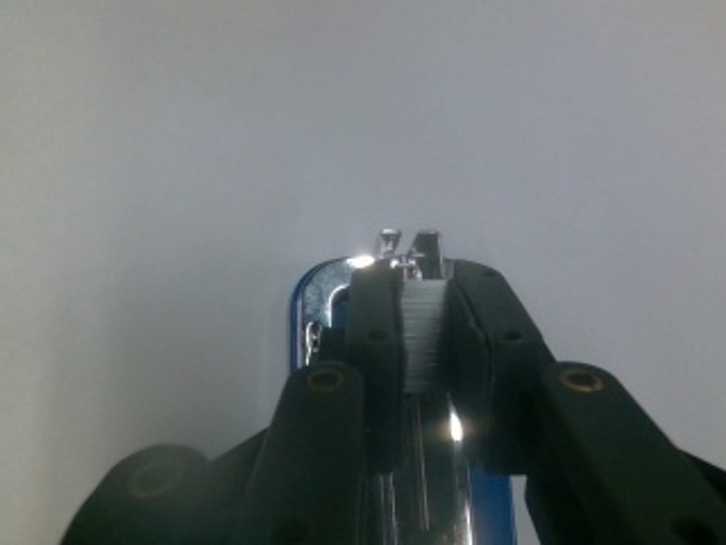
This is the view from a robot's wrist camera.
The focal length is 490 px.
How far from the camera would you say the spot at pixel (475,405) is? (in millimetres) Reply in plain English. It's about 79 millimetres away.
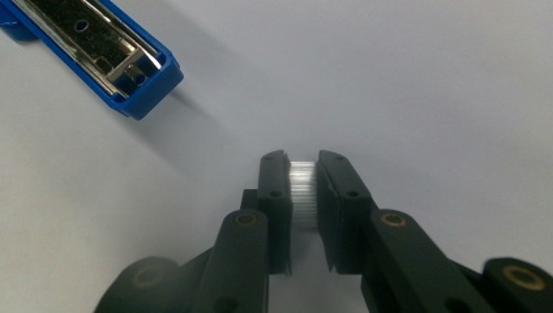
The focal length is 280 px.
How far from the camera would you say the spot at pixel (221,252) is? (in millimetres) Reply in plain English. It's about 56 millimetres away.
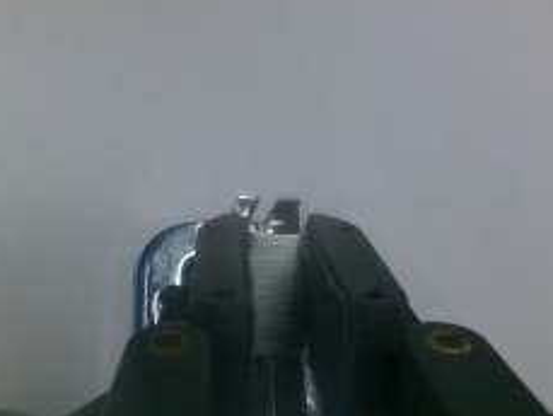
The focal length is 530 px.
How far from the camera would you say the spot at pixel (138,25) is? (in millimetres) Reply in plain English. It's about 179 millimetres away.
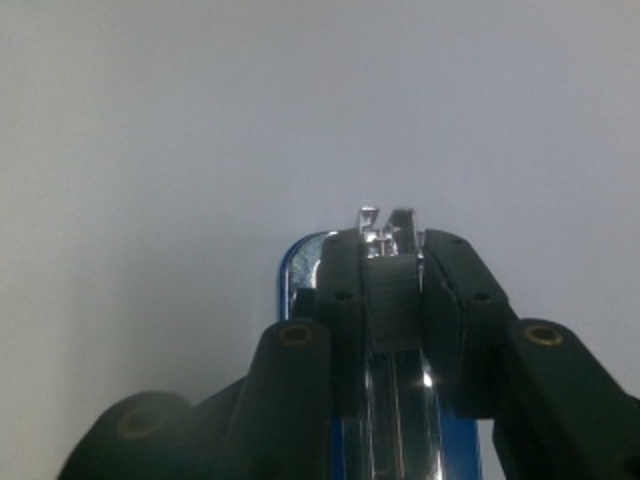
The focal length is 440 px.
How far from the camera would you say the spot at pixel (197,327) is? (in millimetres) Reply in plain English. It's about 139 millimetres away.
